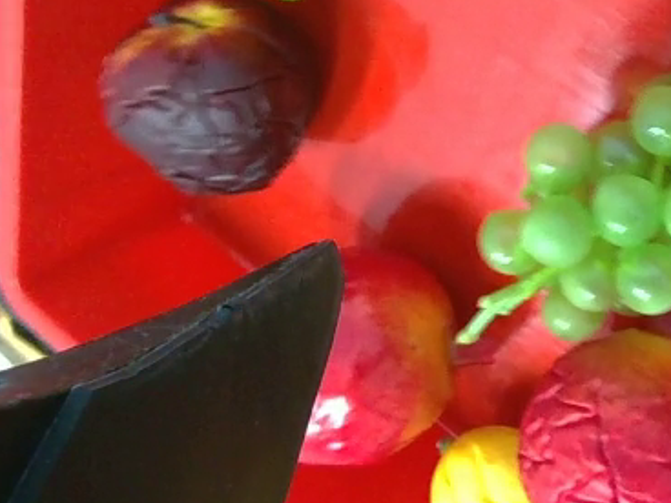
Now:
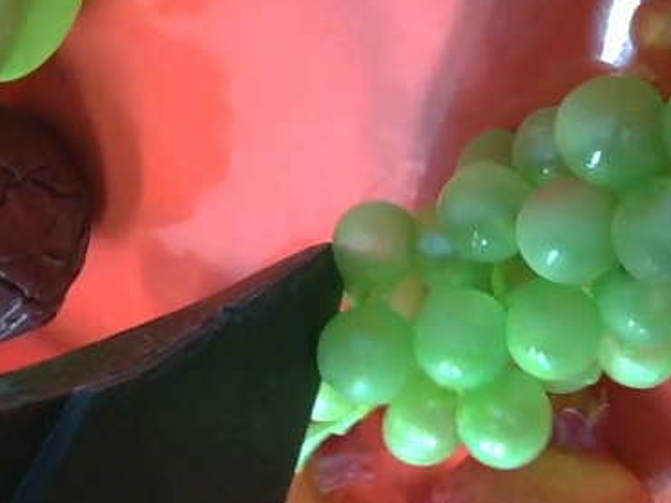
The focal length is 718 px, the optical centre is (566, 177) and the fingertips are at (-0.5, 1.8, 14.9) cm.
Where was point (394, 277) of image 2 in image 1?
[572, 177]
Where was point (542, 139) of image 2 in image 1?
out of view
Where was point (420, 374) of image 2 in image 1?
[594, 237]
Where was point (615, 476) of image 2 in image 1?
out of view
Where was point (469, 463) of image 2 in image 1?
[585, 341]
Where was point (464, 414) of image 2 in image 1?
[622, 267]
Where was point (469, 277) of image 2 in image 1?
[637, 171]
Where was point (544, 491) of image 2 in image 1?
[644, 351]
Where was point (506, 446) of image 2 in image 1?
[651, 294]
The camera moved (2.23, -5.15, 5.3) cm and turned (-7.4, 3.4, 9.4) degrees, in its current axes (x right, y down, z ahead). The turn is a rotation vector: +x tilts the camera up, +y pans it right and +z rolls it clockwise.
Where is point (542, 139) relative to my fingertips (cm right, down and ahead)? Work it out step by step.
Match in image 1: out of view, so can't triangulate
Estimated depth ≈ 13.2 cm
Right of the camera = (x - centre x) * depth / focal length = (542 - 566) * 13.2 / 718 = -0.4 cm
Down from the camera = (y - centre y) * depth / focal length = (139 - 177) * 13.2 / 718 = -0.7 cm
From the fingertips = (right, down, depth) - fingertips = (-0.4, -0.7, 13.2) - (-0.5, 1.8, 14.9) = (0.1, -2.5, -1.7) cm
Would closing now pinch that exact spot? no
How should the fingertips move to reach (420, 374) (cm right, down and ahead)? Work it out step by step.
Match in image 1: (594, 237)
Lens distortion: small
With the camera's turn undone = (594, 237) rotated by (7.4, -3.4, -9.4) degrees = (553, 143)
Disparity in y = 143 - 374 = -231 px
Pixels from centre = 143 - 177 = -34 px
Depth = (focal length * move down - pixels from centre * move ahead) / disparity = (718 * (-5.15) - (-34) * 5.3) / (-231) = (-3697.7 - (-180.2)) / (-231) = -3517.5 / (-231) = 15.2 cm
Right of the camera = (x - centre x) * depth / focal length = (420 - 566) * 15.2 / 718 = -3.1 cm
Down from the camera = (y - centre y) * depth / focal length = (374 - 177) * 15.2 / 718 = 4.2 cm
From the fingertips = (right, down, depth) - fingertips = (-3.1, 4.2, 15.2) - (-0.5, 1.8, 14.9) = (-2.6, 2.4, 0.3) cm
Would closing now pinch that exact spot? maybe
